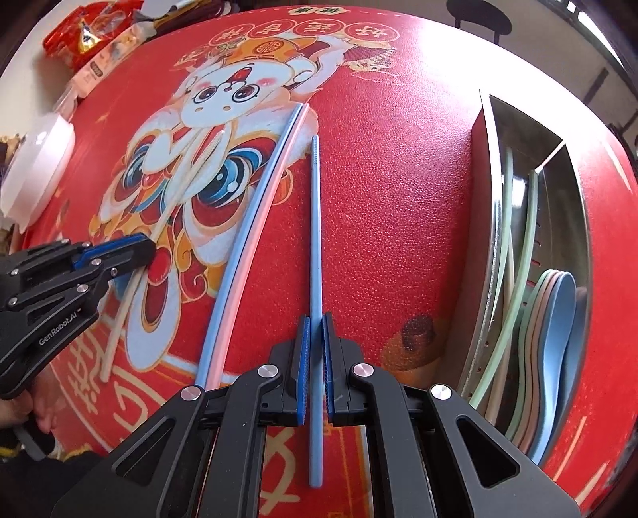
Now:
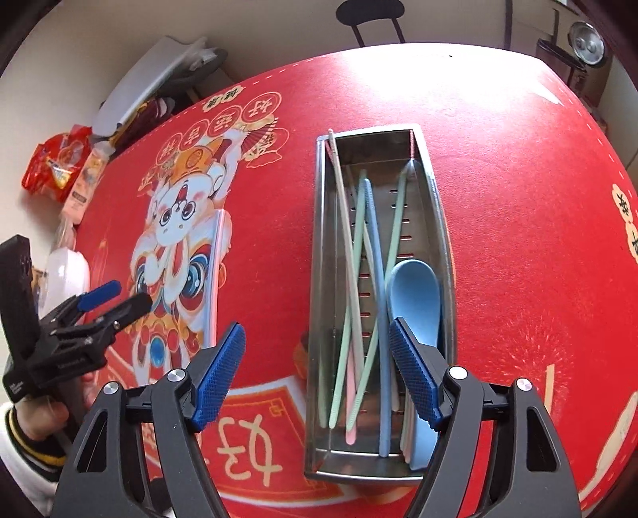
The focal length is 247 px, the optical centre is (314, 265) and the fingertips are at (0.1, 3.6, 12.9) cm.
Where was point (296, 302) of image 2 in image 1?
[412, 272]
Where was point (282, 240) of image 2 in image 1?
[397, 173]
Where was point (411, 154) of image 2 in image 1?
[547, 159]
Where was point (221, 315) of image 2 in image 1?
[266, 249]
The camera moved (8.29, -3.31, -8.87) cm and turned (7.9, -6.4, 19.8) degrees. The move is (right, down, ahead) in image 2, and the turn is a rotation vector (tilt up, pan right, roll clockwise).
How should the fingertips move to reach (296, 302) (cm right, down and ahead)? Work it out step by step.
Match in image 1: (412, 272)
Lens distortion: small
Without the rotation = (412, 272) rotated by (-7.9, 6.4, -19.8) degrees = (448, 266)
Parallax in x = 448 - 296 = 152 px
Pixels from centre = 448 - 314 = 134 px
Depth = (focal length · move right - pixels from centre · move ahead) / parallax = (247 · 8.29 - 134 · (-8.87)) / 152 = (2047.63 - (-1188.58)) / 152 = 3236.21 / 152 = 21.3 cm
Right of the camera = (x - centre x) · depth / focal length = (296 - 314) · 21.3 / 247 = -1.6 cm
Down from the camera = (y - centre y) · depth / focal length = (302 - 265) · 21.3 / 247 = 3.2 cm
From the fingertips = (right, down, depth) - fingertips = (-1.6, 3.2, 21.3) - (0.1, 3.6, 12.9) = (-1.7, -0.4, 8.4) cm
Between the fingers? no
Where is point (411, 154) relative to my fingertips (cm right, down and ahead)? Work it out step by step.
Match in image 1: (547, 159)
Lens distortion: too large to triangulate
Estimated depth ≈ 21.2 cm
Right of the camera ≈ 9.6 cm
Down from the camera ≈ -10.9 cm
From the fingertips = (right, down, depth) - fingertips = (9.6, -10.9, 21.2) - (0.1, 3.6, 12.9) = (9.5, -14.5, 8.3) cm
Between the fingers? no
